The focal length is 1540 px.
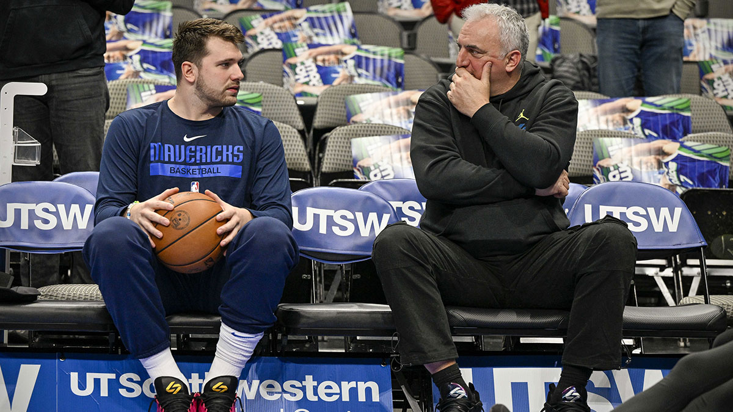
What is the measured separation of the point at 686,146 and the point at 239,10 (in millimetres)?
5442

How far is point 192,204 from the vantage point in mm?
4988

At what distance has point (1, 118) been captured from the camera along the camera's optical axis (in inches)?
257

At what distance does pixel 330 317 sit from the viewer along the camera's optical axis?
16.7 feet

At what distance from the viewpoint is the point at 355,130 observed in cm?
862

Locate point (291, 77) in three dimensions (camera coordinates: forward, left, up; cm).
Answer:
(1110, 54, 93)

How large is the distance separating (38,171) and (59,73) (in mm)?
481

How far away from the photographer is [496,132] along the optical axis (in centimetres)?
532

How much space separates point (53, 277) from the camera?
705cm

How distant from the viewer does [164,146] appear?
18.5 ft

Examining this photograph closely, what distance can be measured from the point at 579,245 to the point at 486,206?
0.45 m

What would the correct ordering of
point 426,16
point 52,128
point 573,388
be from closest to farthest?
1. point 573,388
2. point 52,128
3. point 426,16

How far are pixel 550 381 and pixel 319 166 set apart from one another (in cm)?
426

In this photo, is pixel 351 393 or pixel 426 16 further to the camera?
pixel 426 16

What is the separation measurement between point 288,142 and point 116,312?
3.80 meters

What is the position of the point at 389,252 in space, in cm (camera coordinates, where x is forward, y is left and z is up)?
(500, -7, -15)

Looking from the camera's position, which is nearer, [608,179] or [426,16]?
[608,179]

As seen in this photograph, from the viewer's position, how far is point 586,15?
15094 millimetres

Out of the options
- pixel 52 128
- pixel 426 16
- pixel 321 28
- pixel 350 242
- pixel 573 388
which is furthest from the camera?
pixel 426 16

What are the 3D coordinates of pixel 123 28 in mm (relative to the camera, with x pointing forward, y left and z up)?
(12125, 1913, 1395)

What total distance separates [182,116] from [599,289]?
1838 millimetres

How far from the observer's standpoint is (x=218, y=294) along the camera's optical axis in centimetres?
532
